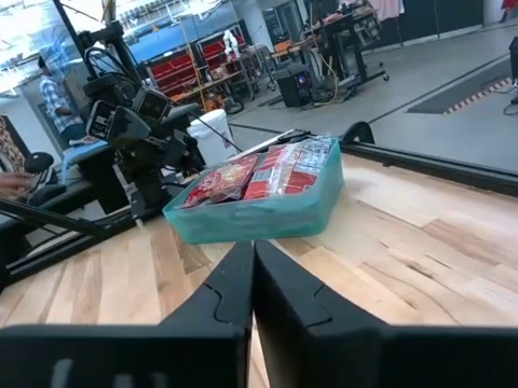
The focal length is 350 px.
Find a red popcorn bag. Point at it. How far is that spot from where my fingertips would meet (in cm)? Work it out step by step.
Where the fingertips would meet: pixel (254, 257), depth ≈ 10.9 cm
Red popcorn bag: pixel (221, 186), depth ≈ 53.5 cm
Ahead = object depth - fingertip depth = 53.5 - 10.9 = 42.6 cm
Right of the fingertips ≈ -0.9 cm
Down from the fingertips ≈ -3.4 cm
Straight-line distance = √(ahead² + right² + down²) = √(42.6² + (-0.9)² + (-3.4)²) = 42.7 cm
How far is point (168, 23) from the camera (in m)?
5.084
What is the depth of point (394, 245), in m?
0.381
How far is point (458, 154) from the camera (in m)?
2.416
